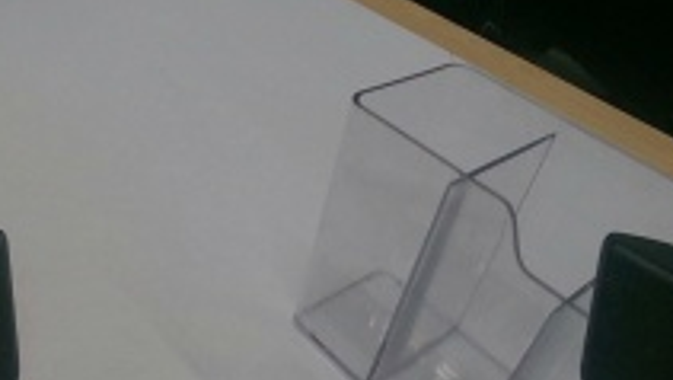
Between the organiser at (489, 301) and the point at (480, 116), the one more in the foreground is the organiser at (489, 301).
Between the point at (524, 43) and the point at (346, 301), the lens is nearest to the point at (346, 301).
The camera sees the point at (527, 43) at a depth of 2.333 meters.
In the depth comparison of the point at (419, 62) and the point at (467, 132), the closer one is the point at (467, 132).
Measured point to point, the point at (527, 43) and the point at (524, 43) are 0.009 meters apart.
The point at (486, 110) is at a depth of 0.259 meters.
The direct distance between the point at (486, 110) and the organiser at (489, 301) works out to 0.080 meters.
